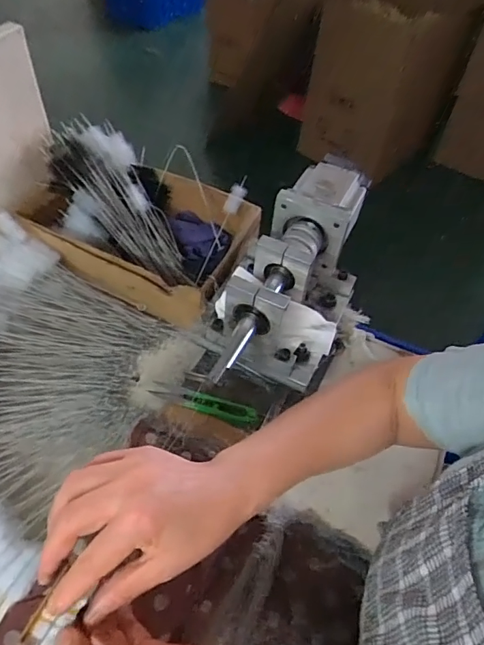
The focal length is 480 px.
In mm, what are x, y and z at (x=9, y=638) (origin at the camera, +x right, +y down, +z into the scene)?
(-174, 236, 356)

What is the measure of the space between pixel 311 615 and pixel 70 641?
23.2 cm

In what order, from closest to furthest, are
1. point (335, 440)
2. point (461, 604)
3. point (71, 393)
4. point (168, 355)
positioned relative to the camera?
1. point (461, 604)
2. point (335, 440)
3. point (71, 393)
4. point (168, 355)

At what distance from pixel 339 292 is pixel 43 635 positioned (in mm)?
443

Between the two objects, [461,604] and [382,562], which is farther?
[382,562]

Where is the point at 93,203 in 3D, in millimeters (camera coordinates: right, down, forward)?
(-200, -160, 642)

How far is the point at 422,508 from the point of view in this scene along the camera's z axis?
1.081 feet

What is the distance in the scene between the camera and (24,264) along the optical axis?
581mm

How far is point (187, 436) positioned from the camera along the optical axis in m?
0.48

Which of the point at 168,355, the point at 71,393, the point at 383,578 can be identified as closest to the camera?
the point at 383,578

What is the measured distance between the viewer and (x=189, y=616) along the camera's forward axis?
422 millimetres

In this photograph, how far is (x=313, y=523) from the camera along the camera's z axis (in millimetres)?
481

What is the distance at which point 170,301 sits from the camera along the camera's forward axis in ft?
1.90

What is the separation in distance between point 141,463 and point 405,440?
9.52 inches

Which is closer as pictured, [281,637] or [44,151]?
[281,637]

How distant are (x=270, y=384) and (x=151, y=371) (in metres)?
0.16

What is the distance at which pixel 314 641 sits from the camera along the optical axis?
41.6 centimetres

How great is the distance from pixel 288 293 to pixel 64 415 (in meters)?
0.28

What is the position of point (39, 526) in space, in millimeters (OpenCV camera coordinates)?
(-191, 191, 447)

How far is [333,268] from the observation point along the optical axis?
56.9 centimetres

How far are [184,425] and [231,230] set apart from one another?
330 millimetres

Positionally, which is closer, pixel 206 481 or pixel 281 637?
pixel 206 481

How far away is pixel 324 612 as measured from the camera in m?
0.43
